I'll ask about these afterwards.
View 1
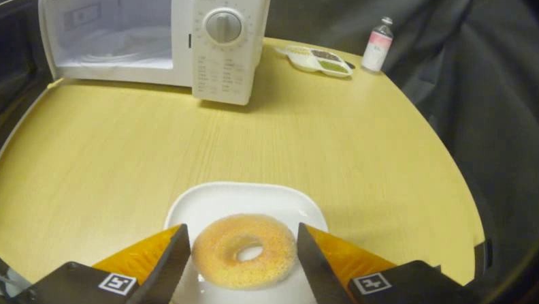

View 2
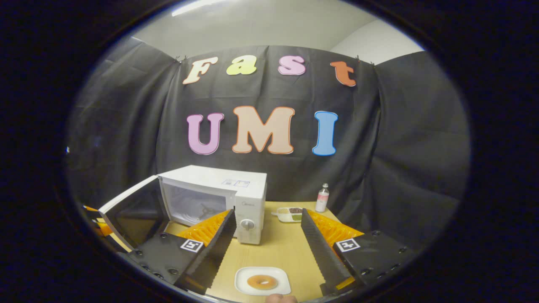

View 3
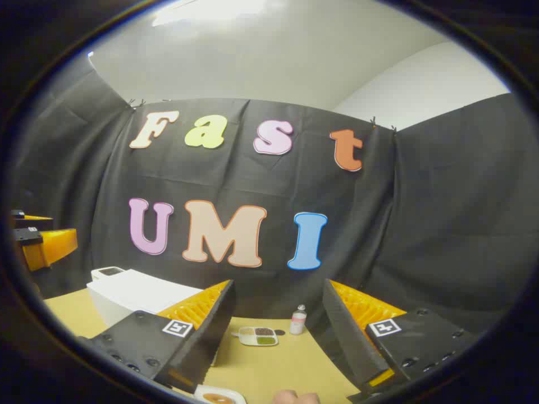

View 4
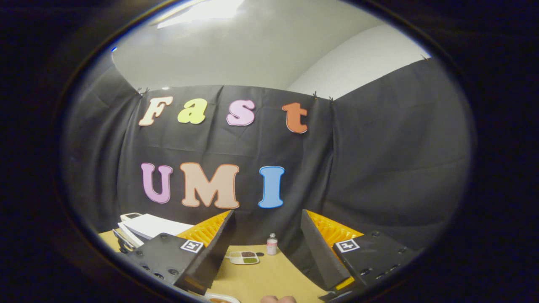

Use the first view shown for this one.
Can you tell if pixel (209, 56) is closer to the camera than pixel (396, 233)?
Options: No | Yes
No
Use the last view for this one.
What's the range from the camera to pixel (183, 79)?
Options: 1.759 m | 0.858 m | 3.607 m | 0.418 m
1.759 m
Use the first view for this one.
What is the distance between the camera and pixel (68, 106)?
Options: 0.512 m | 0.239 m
0.239 m
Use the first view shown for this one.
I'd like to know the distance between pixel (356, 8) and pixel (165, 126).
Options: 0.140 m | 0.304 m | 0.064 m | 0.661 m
0.661 m
